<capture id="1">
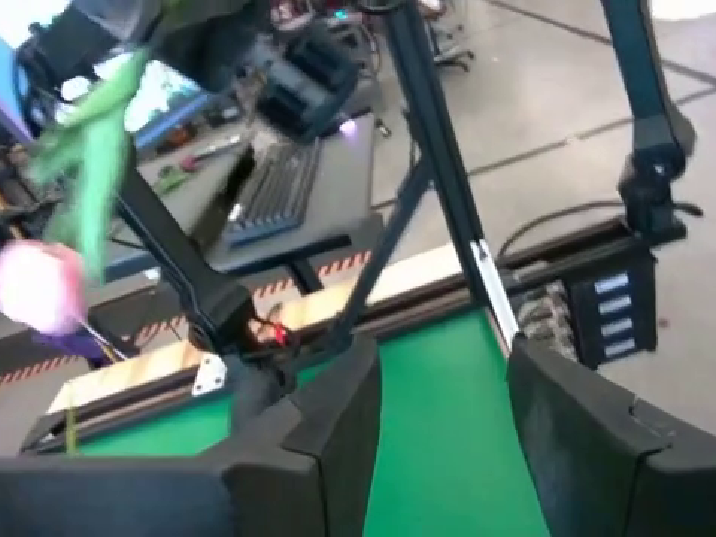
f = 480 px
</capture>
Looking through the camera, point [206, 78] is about 0.24 m away.
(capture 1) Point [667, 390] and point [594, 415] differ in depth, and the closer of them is point [594, 415].
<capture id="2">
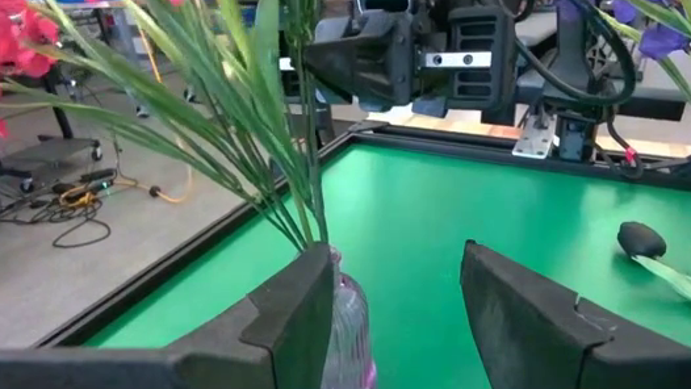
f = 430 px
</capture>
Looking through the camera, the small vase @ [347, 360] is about 0.28 m away.
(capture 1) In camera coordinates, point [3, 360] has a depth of 3.07 m.
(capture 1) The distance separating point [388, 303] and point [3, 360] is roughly 3.23 m.
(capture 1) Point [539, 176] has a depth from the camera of 2.46 m.
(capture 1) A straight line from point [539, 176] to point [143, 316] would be 2.24 m long.
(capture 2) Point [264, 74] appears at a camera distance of 0.19 m.
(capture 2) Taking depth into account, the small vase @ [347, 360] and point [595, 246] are 0.33 m apart.
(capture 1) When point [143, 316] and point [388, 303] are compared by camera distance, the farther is point [143, 316].
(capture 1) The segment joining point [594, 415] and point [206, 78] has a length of 0.24 m.
